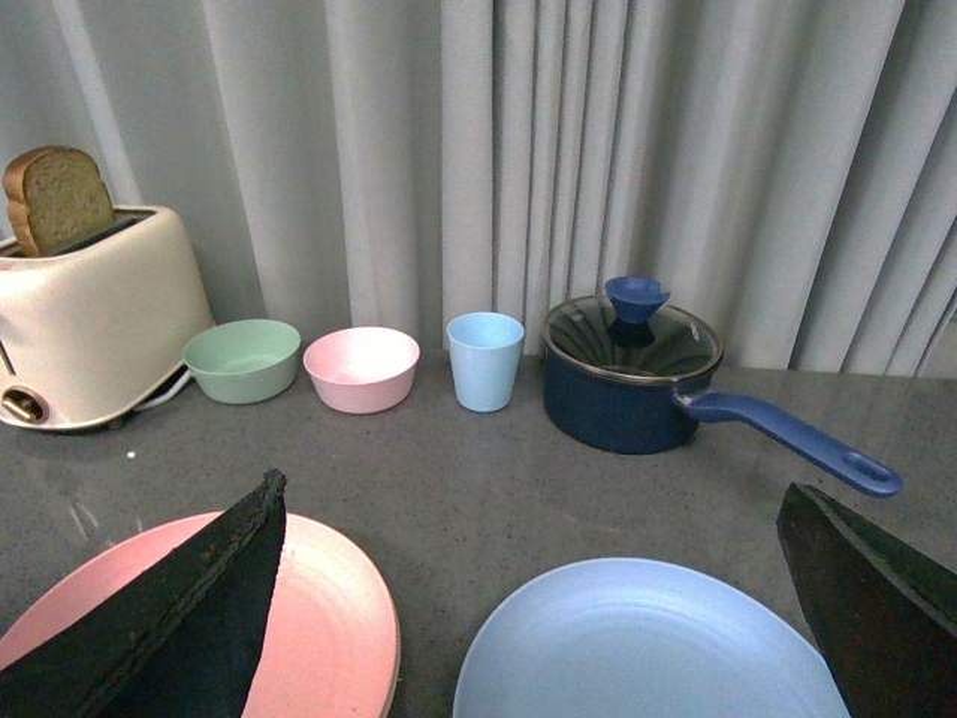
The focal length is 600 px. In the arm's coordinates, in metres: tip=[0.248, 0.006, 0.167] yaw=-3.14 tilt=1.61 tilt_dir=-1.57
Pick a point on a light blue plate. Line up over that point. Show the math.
Light blue plate: at (651, 645)
Going straight down, the gripper lands: below the picture
Error right in the picture ≈ 0.095 m
Error up in the picture ≈ 0.171 m
Picture right, in the arm's axes = (cos(yaw), sin(yaw)) = (cos(-3.14), sin(-3.14)) = (-1.000, -0.002)
Picture up, in the arm's axes = (-sin(yaw), cos(yaw)) = (0.002, -1.000)
Move = error right × picture right + error up × picture up = 0.095 × (-1.000, -0.002) + 0.171 × (0.002, -1.000) = (-0.095, -0.171) m
Goal = tip + move = (0.248, 0.006) + (-0.095, -0.171) = (0.153, -0.165) m
Length of the move = √((-0.095)² + (-0.171)²) = 0.196 m
Lined up before moving (within 0.02 m)? 0.196 ≥ 0.02, so no
